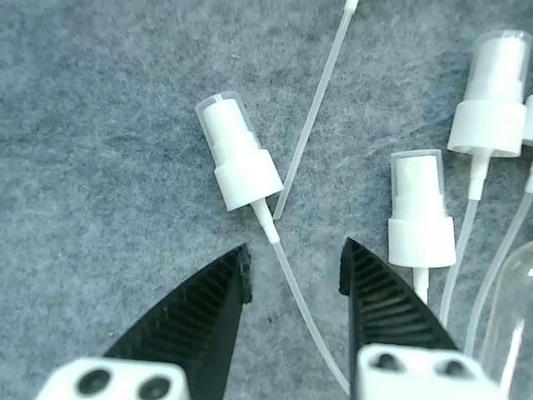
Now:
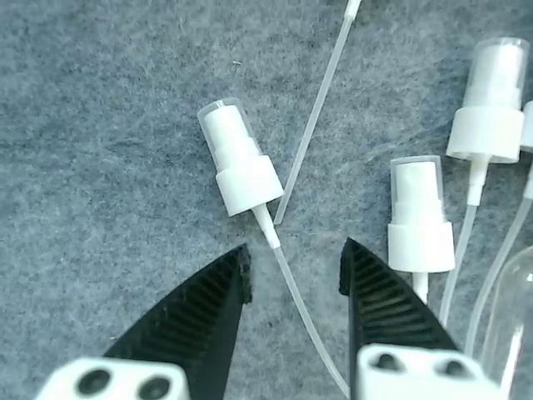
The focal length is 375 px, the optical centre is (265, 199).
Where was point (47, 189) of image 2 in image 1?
[44, 184]
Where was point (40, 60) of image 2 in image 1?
[37, 54]
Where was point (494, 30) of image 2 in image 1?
[495, 23]
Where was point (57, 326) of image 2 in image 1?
[55, 322]
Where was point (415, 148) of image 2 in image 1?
[416, 142]
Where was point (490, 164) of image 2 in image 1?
[491, 158]
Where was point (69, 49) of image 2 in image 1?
[66, 43]
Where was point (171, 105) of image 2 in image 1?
[169, 99]
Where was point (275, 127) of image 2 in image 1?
[274, 121]
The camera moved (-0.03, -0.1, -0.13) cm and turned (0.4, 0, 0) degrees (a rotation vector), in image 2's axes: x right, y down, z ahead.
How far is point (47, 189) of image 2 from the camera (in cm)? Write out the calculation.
Match in image 1: (44, 184)
Lens distortion: small
Corrected for the turn = (44, 184) rotated by (-0.4, 0, 0) degrees = (44, 187)
Parallax in x = 44 - 47 = -3 px, too small to triangulate
Depth by eye ≈ 15.7 cm
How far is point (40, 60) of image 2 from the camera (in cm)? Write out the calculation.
Match in image 1: (37, 54)
Lens distortion: small
Corrected for the turn = (37, 54) rotated by (-0.4, 0, 0) degrees = (38, 57)
Parallax in y = 57 - 60 = -3 px, too small to triangulate
Depth by eye ≈ 15.2 cm
